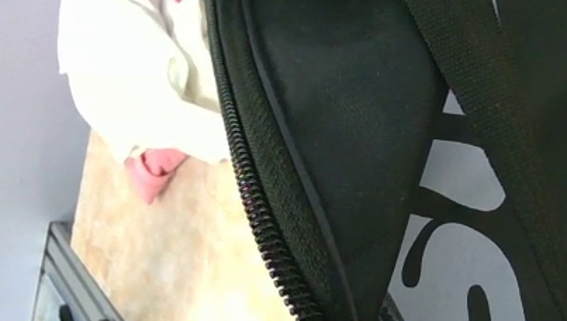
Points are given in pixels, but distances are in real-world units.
### Measure pixel (158, 10) to pixel (260, 127), straight line.
About 17.8 in.

### I'd like to know which is nearer the camera: pixel (237, 252) or pixel (117, 262).
Pixel (237, 252).

### whether pixel (158, 10) is farther from the viewer than pixel (260, 127)
Yes.

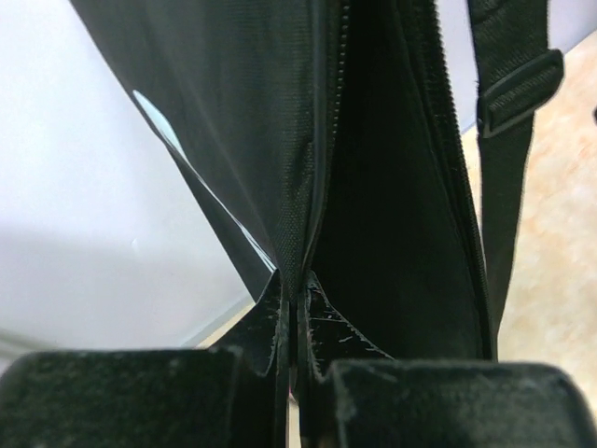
### Measure pixel (123, 195) to pixel (53, 70), straight line.
About 7.3 in.

### whether pixel (53, 70) is farther from the viewer than pixel (123, 195)
No.

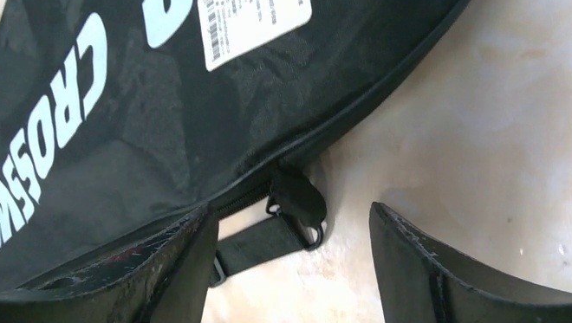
### Measure pixel (312, 271) to pixel (372, 18), straight line.
About 4.4 in.

### whether pixel (549, 179) is farther from the viewer than pixel (93, 144)
No.

